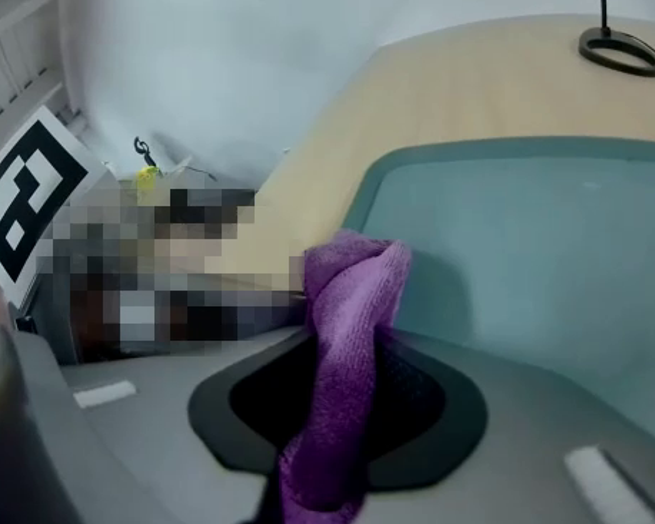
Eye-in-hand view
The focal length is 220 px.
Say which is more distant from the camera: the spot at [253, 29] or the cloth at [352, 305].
The spot at [253, 29].
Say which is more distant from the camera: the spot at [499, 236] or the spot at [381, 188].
The spot at [381, 188].
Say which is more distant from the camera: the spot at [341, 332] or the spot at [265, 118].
The spot at [265, 118].
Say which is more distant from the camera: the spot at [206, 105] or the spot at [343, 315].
The spot at [206, 105].
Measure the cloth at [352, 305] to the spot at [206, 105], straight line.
59.6 inches.
